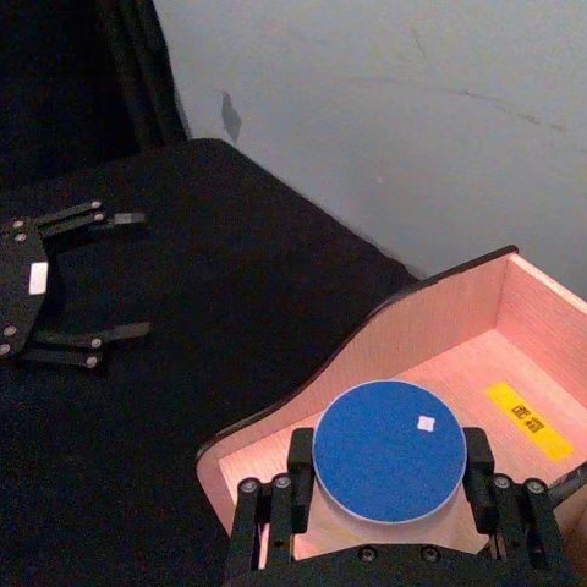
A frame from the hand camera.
The true width of the round blue lid is 1.8 in.
The estimated depth of the round blue lid from the camera is 5.7 in.
The camera sees the yellow label at a depth of 9.5 in.
